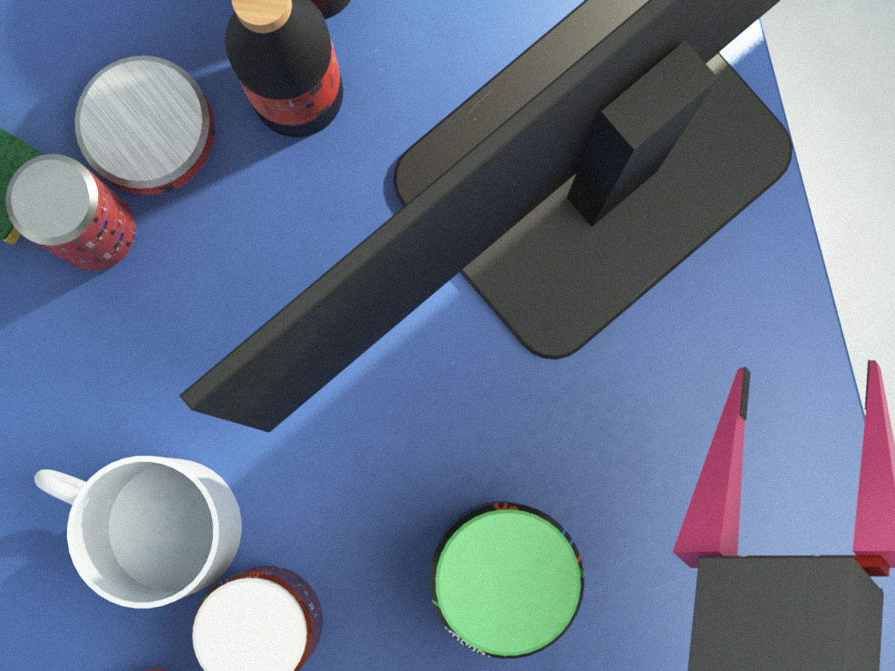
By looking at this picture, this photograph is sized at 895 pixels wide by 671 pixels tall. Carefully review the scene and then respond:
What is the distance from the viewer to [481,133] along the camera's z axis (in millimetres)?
1170

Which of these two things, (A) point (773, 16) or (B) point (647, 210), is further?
(A) point (773, 16)

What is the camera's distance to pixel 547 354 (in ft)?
3.798

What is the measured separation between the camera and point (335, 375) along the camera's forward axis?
1074 millimetres

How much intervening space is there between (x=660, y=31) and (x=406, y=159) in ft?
1.229

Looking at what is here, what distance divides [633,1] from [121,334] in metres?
0.394

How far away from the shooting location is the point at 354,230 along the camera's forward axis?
3.854 ft

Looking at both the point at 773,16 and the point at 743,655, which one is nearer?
the point at 743,655

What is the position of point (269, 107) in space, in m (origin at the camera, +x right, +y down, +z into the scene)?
(-0.107, -0.137, 1.093)

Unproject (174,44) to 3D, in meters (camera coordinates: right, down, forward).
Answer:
(-0.178, -0.190, 1.185)

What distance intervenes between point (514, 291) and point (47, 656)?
1.234ft

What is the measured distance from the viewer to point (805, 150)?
2094 mm

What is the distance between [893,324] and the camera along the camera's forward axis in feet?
6.817

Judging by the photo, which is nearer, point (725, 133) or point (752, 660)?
point (752, 660)

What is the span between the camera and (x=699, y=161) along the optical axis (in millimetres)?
1168

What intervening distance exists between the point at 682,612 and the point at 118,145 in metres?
0.463

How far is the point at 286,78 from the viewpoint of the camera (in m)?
1.031
